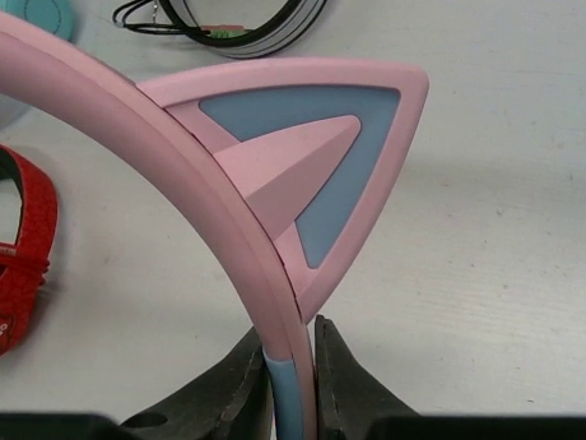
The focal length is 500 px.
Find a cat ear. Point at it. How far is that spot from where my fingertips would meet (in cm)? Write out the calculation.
Where the fingertips would meet: at (296, 331), depth ≈ 14.9 cm
Cat ear: at (310, 137), depth ≈ 9.3 cm
Ahead = object depth − fingertip depth = 9.3 − 14.9 = -5.6 cm
Right of the fingertips ≈ 0.5 cm
Down from the fingertips ≈ -4.2 cm
Total distance = √(ahead² + right² + down²) = √((-5.6)² + 0.5² + (-4.2)²) = 7.0 cm
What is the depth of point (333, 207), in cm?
9.6
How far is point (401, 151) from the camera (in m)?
0.09
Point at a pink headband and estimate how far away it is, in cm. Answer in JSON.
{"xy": [245, 184], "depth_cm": 9.3}
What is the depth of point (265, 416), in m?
0.11
